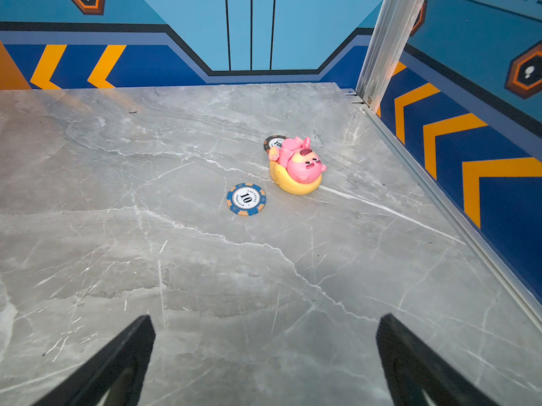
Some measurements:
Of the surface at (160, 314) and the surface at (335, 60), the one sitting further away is the surface at (335, 60).
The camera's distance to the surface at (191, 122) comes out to 31 centimeters.
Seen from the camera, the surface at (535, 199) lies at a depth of 24 centimeters.
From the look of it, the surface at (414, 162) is 33 centimeters from the camera.
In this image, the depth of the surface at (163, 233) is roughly 20 centimeters.
